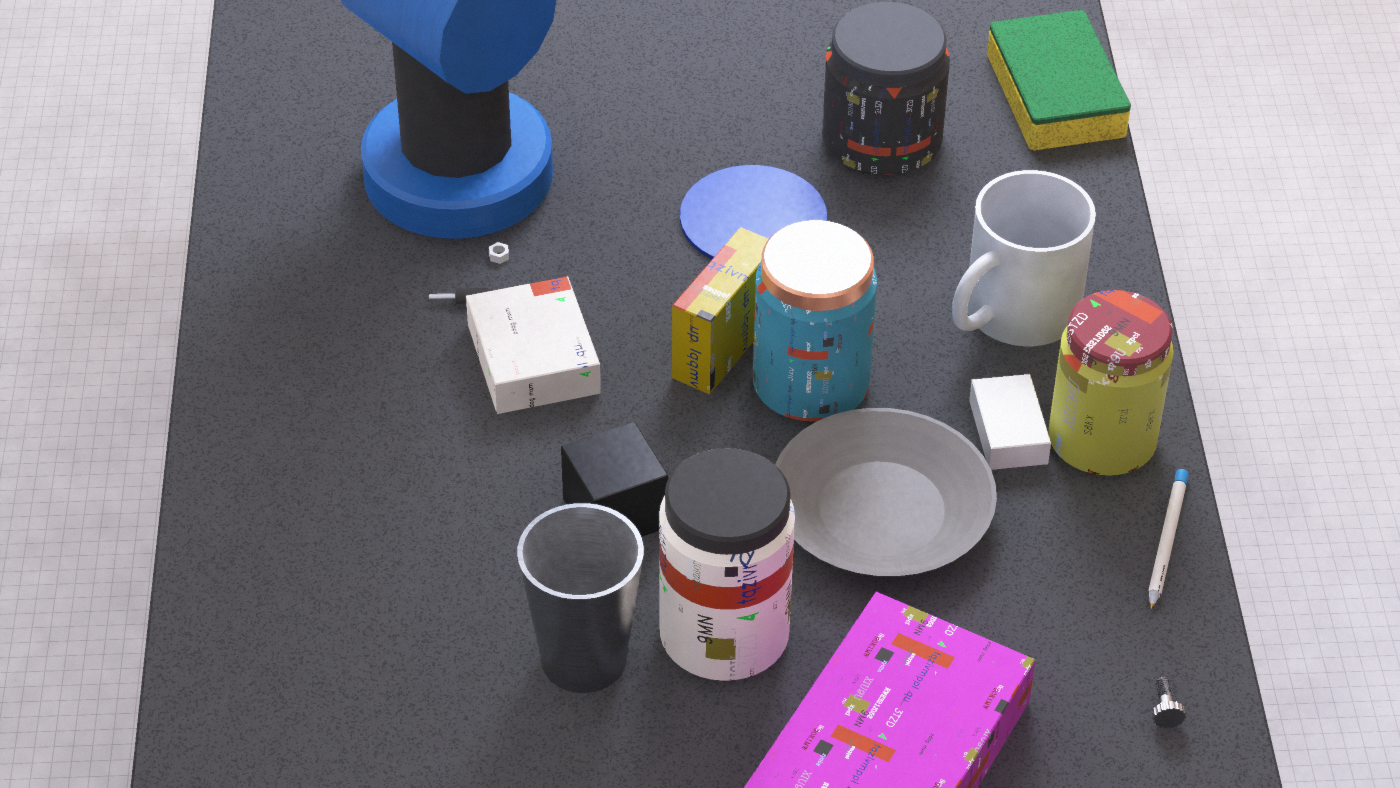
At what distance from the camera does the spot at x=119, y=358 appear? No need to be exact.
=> 9 feet
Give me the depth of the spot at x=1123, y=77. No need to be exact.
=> 10 feet
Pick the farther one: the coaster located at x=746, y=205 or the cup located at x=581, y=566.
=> the coaster
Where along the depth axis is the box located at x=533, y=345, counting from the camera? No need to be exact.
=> 6 feet
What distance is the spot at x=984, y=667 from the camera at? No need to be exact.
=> 5 feet
